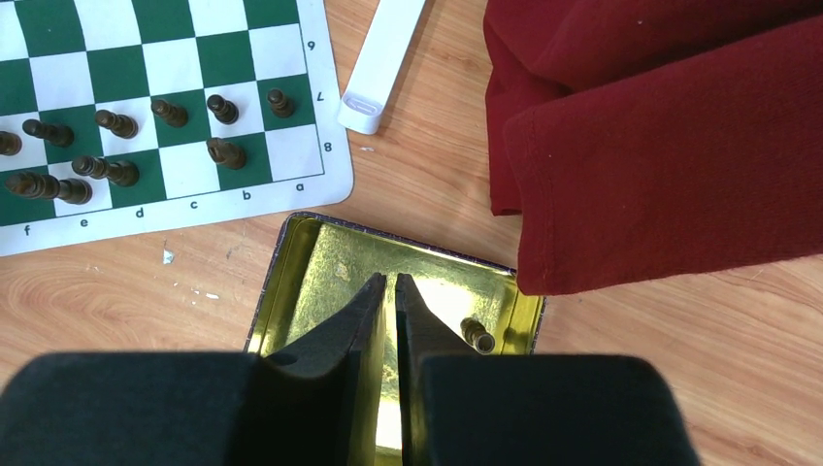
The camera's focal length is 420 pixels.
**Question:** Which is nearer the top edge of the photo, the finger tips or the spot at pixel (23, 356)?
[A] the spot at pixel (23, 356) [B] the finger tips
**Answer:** B

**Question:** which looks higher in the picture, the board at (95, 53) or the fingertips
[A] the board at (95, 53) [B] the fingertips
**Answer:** A

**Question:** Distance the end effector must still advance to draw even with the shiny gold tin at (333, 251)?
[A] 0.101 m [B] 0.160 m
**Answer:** A

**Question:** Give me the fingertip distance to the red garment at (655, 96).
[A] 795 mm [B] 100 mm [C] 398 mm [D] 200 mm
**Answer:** B

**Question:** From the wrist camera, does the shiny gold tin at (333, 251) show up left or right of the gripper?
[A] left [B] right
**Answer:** A

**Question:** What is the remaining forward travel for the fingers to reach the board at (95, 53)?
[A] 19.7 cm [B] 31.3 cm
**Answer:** A

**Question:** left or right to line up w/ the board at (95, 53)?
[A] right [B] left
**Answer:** B

